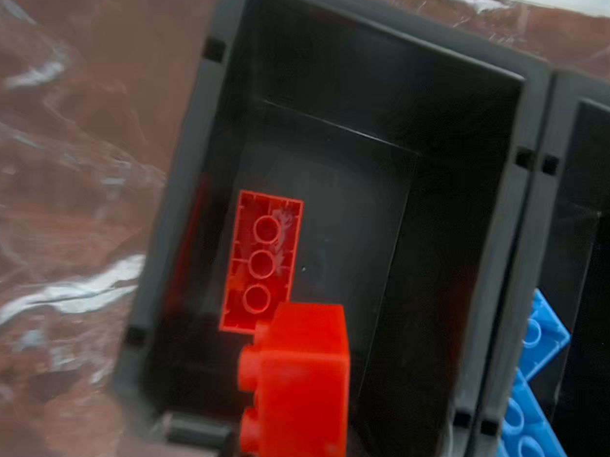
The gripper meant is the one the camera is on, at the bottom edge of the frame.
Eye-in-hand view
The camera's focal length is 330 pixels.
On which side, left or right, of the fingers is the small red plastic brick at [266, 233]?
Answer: left
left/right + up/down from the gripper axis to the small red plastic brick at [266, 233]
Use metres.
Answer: left: 0.012 metres, up: 0.026 metres
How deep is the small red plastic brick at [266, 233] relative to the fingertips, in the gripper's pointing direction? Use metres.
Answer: 0.087 metres
